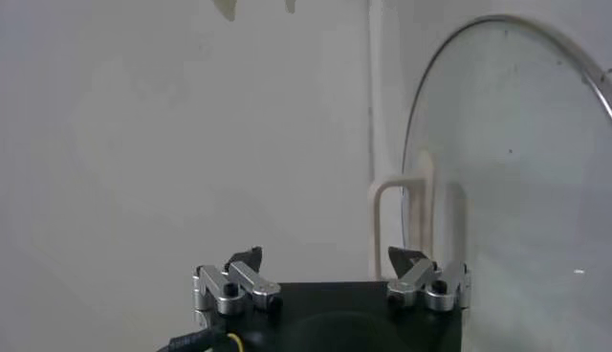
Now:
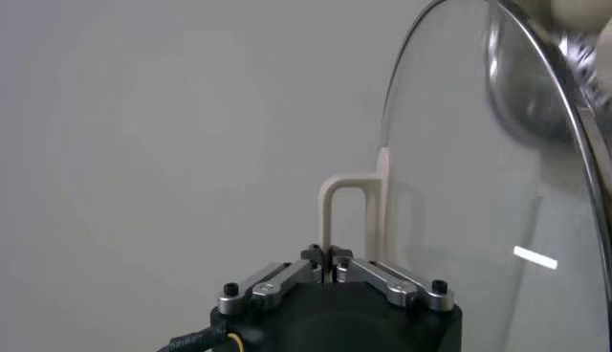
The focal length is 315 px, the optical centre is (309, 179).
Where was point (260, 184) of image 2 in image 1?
[122, 146]
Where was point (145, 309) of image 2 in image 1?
[31, 297]
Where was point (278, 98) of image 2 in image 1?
[124, 64]
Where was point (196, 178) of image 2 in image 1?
[62, 152]
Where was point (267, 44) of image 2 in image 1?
[105, 18]
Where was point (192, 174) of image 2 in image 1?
[58, 149]
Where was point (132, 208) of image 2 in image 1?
[3, 193]
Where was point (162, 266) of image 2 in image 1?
[41, 247]
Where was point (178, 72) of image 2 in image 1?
[28, 55]
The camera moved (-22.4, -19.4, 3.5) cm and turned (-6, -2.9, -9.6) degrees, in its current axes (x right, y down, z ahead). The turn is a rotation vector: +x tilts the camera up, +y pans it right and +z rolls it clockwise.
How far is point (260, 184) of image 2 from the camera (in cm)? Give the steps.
Same point in image 1: (122, 146)
Lens distortion: small
Corrected for the turn = (122, 146) rotated by (6, 2.9, 9.6) degrees = (150, 84)
Parallax in x = 150 − 260 = -110 px
Pixels from centre = 150 − 309 = -159 px
Depth = (focal length × move right − pixels from centre × move ahead) ÷ parallax = (315 × (-22.4) − (-159) × 3.5) ÷ (-110) = (-7056 − (-556.5)) ÷ (-110) = -6499.5 ÷ (-110) = 59.1 cm
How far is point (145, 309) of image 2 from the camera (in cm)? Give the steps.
Same point in image 1: (31, 297)
Lens distortion: small
Corrected for the turn = (31, 297) rotated by (6, 2.9, 9.6) degrees = (53, 214)
Parallax in y = 214 − 309 = -95 px
Pixels from centre = 214 − 179 = 35 px
Depth = (focal length × move down − pixels from centre × move ahead) ÷ parallax = (315 × (-19.4) − 35 × 3.5) ÷ (-95) = (-6111 − 122.5) ÷ (-95) = -6233.5 ÷ (-95) = 65.6 cm
